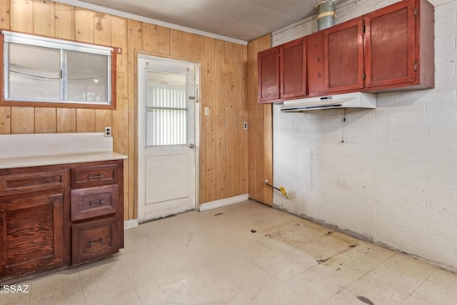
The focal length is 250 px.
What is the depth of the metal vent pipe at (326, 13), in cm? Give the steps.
Edge pixels: (325, 0), (325, 29)
Physical span ≈ 32.2 cm
Span in pixels = 29 - 0 = 29 px
Distance = focal length · physical span / span in pixels = 250 · 32.2 / 29 = 277.6 cm
